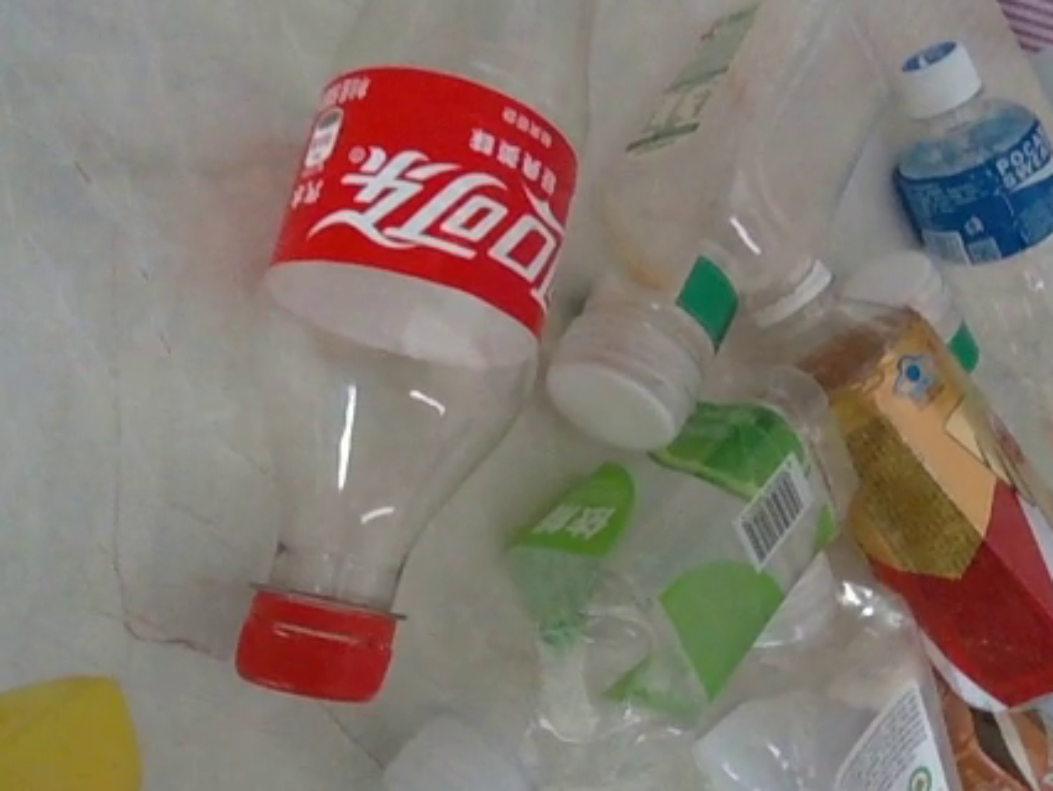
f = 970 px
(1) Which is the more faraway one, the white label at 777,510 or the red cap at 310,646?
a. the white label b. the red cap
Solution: a
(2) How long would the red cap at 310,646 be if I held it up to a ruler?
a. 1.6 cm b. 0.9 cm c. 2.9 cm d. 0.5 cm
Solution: c
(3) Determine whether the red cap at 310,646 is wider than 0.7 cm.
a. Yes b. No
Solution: a
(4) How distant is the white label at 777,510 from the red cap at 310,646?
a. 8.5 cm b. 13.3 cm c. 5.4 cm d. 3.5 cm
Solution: b
